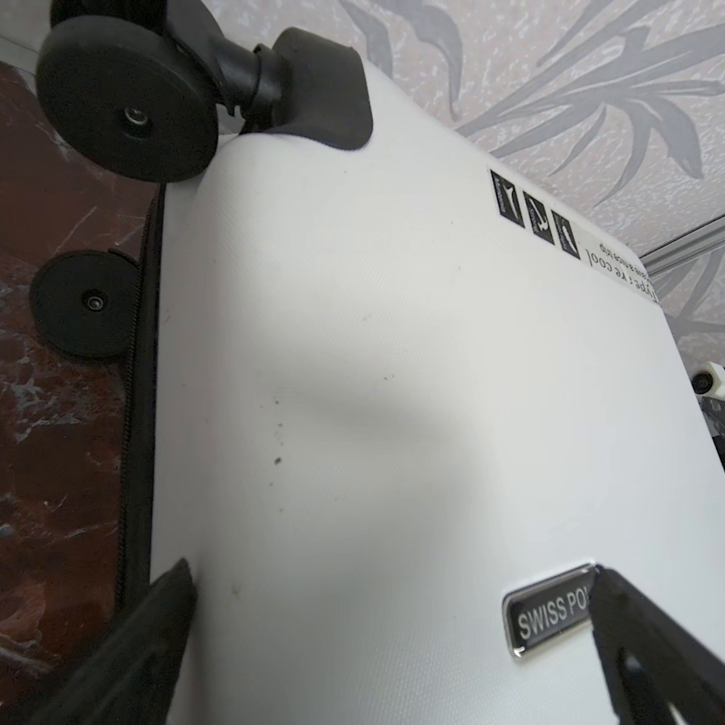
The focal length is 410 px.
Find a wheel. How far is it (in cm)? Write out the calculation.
Location: (124, 96)
Edge pixels: (97, 163), (158, 35)
Size in the image = √((158 − 97)² + (163 − 35)²) = 142 px
Real size ≈ 4.5 cm
Depth = focal length × real size / size in the image = 410 × 4.5 / 142 = 13.0 cm
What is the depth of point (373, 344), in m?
0.123
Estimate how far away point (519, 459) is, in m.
0.144
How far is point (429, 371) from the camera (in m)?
0.133
